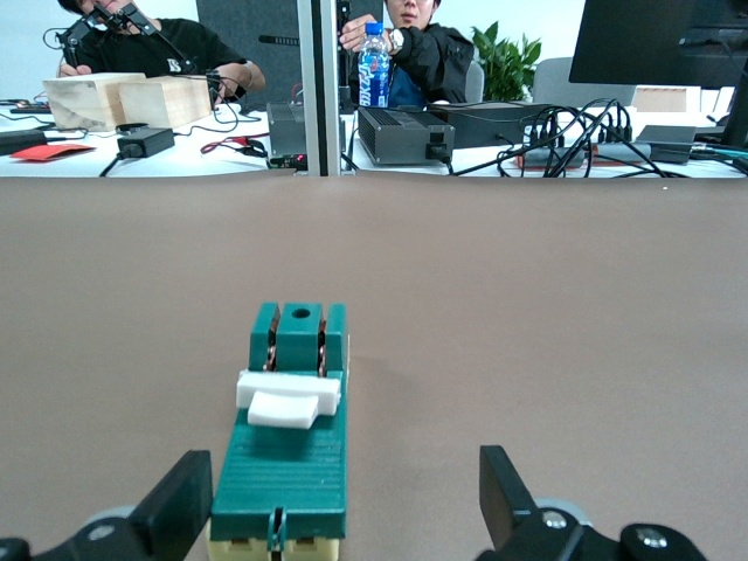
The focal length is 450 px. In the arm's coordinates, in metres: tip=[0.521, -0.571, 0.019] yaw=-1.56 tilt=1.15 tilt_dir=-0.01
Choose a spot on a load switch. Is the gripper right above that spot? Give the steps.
Load switch: at (286, 456)
Where the gripper would land: (349, 456)
Gap right in the picture ≈ -0.021 m
Gap up in the picture ≈ -0.004 m
Picture right, in the arm's axes = (cos(yaw), sin(yaw)) = (cos(-1.56), sin(-1.56)) = (0.011, -1.000)
Picture up, in the arm's axes = (-sin(yaw), cos(yaw)) = (1.000, 0.011)
Move = gap right × picture right + gap up × picture up = -0.021 × (0.011, -1.000) + (-0.004) × (1.000, 0.011) = (-0.004, 0.021) m
New position = tip + move = (0.521, -0.571) + (-0.004, 0.021) = (0.517, -0.550) m
Distance to move = √((-0.004)² + 0.021²) = 0.021 m
Lined up (within 0.02 m)? 0.021 ≥ 0.02, so no
